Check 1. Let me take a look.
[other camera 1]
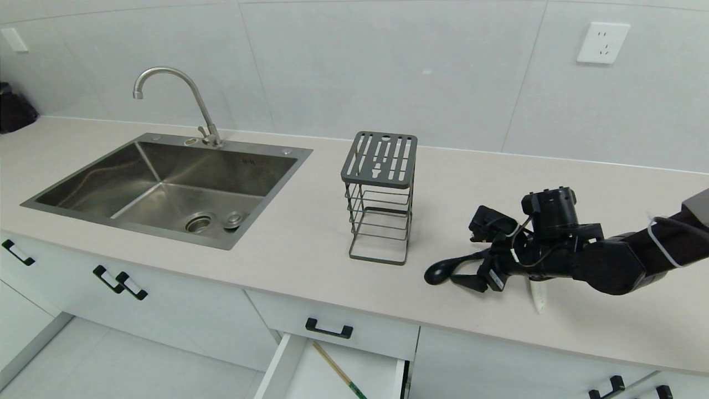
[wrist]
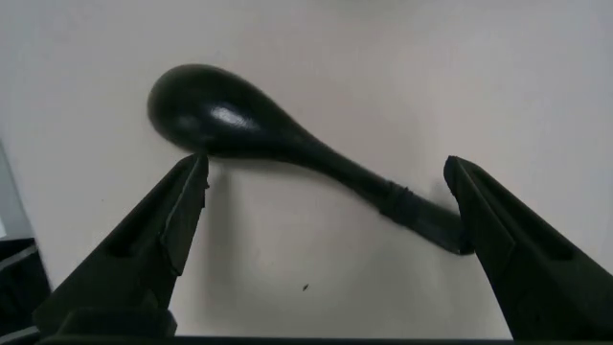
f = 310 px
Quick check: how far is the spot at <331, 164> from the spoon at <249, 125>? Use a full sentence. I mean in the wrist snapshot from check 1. The distance of the spot at <331, 164> from the spoon at <249, 125> is about 0.04 m.
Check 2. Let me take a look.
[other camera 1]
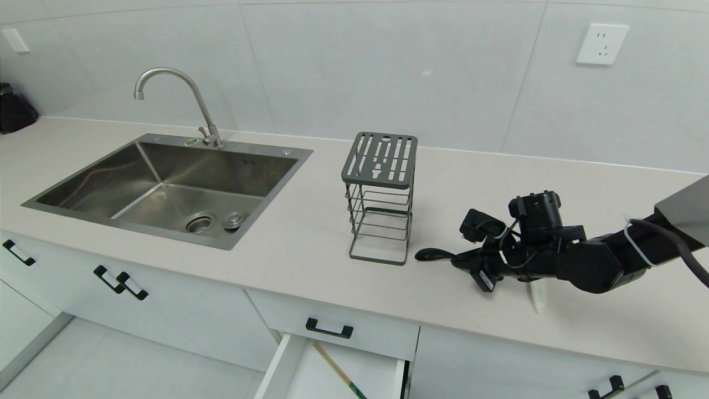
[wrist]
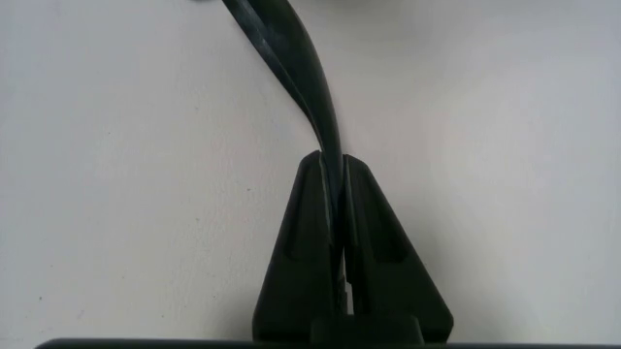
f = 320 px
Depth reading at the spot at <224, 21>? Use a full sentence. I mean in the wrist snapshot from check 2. Along the camera's viewing axis, the spot at <224, 21> is 0.15 m out.
